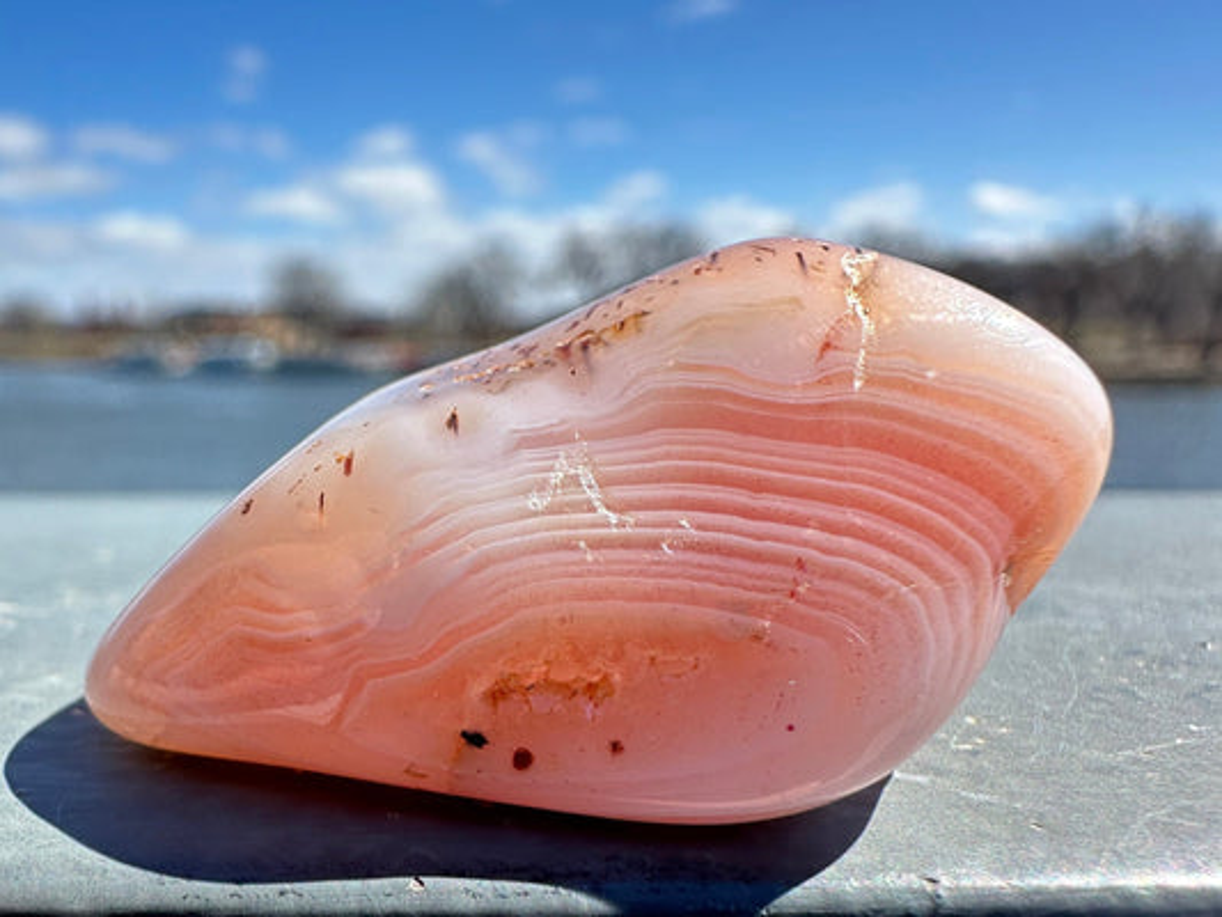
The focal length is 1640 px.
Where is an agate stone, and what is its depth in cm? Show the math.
Pixel: (638, 549)
Endpoints: (88, 693), (1106, 425)
Size in pixels = √((1106 − 88)² + (693 − 425)²) = 1053 px
Real size ≈ 5.4 cm
Distance = focal length × real size / size in pixels = 1640 × 5.4 / 1053 = 8.4 cm
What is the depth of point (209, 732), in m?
0.089
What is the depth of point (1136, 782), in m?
0.085
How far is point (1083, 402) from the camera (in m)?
0.085
